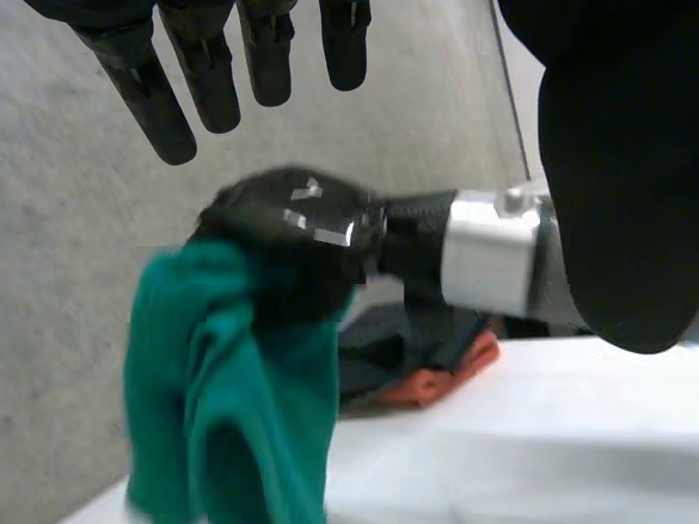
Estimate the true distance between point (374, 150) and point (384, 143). 0.2 feet
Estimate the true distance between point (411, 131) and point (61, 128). 3.6 feet
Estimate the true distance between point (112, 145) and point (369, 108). 2.6 feet
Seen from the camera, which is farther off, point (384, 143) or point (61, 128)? point (384, 143)
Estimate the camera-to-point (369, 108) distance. 4.5 feet
